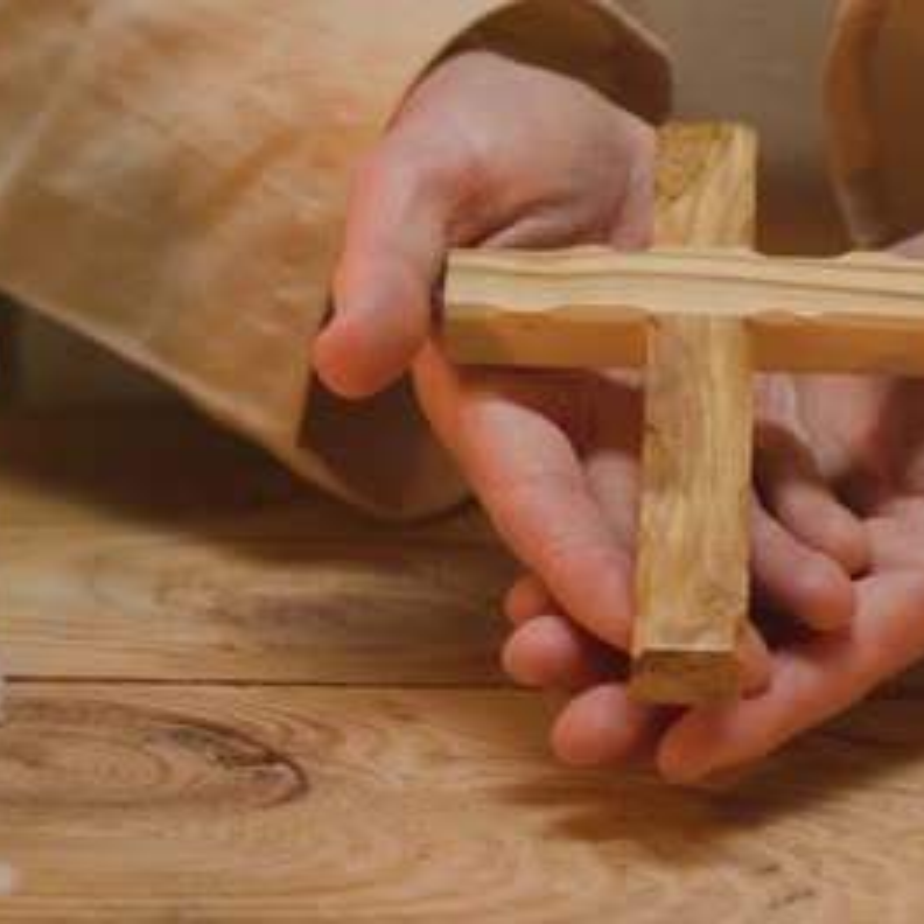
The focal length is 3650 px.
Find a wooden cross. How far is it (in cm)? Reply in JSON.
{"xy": [698, 372], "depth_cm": 69.1}
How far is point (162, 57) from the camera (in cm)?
79.0
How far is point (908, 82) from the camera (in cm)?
82.7
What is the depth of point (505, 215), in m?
0.742
